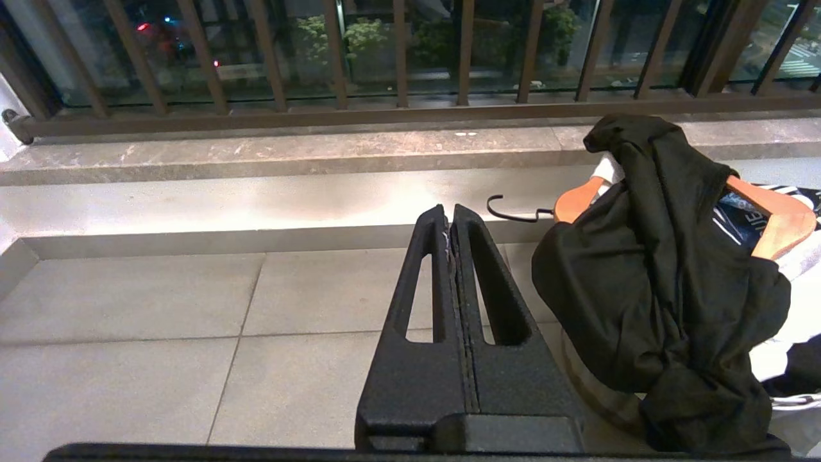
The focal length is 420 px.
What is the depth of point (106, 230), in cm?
97.2
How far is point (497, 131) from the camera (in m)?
0.894
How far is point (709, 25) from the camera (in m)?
0.833
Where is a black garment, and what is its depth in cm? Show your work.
Location: (648, 276)
Edge pixels: (609, 189), (766, 432)
Apparent size = sqrt((766 - 609)**2 + (432 - 189)**2) = 289 px
Real size ~ 32.5 cm
Distance = focal length * real size / apparent size = 420 * 32.5 / 289 = 47.2 cm
